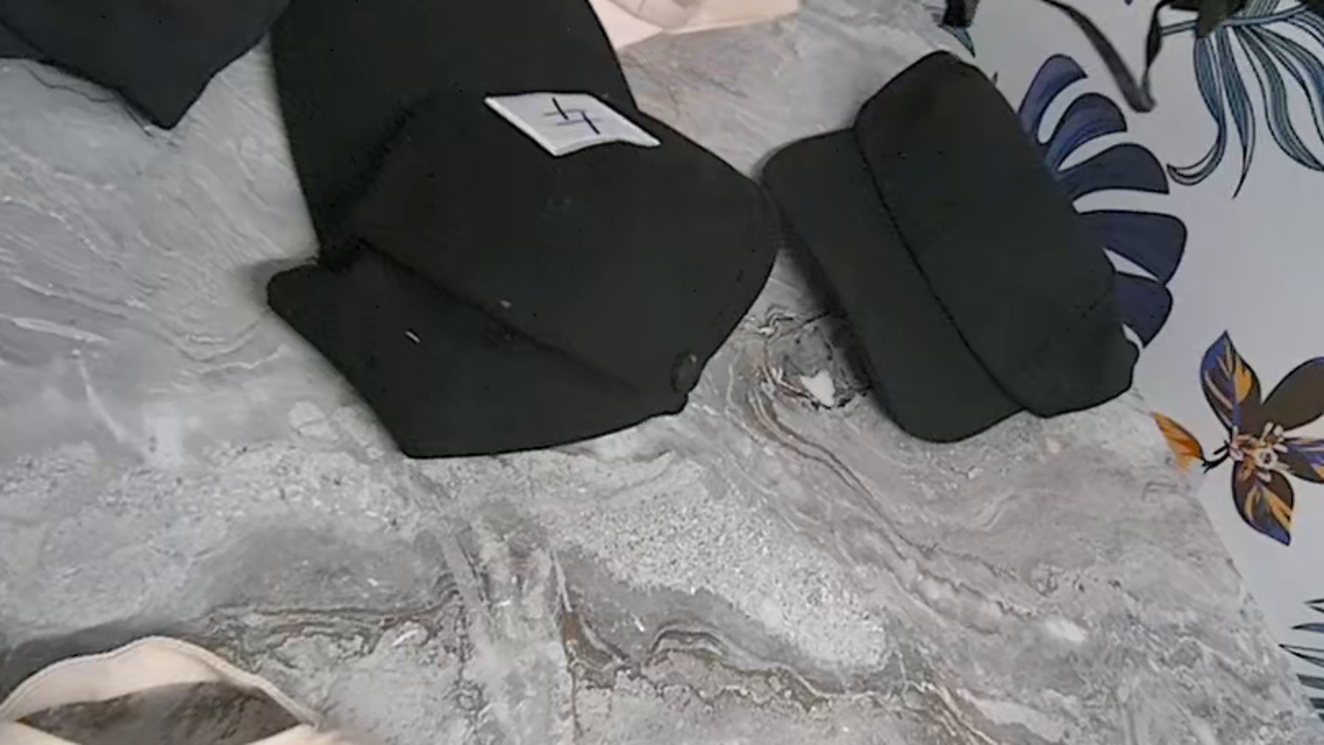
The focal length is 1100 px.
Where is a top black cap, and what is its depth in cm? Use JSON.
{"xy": [967, 274], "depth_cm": 58.0}
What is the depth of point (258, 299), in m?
0.378
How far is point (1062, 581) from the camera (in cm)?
59.1
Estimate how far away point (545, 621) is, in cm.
39.3
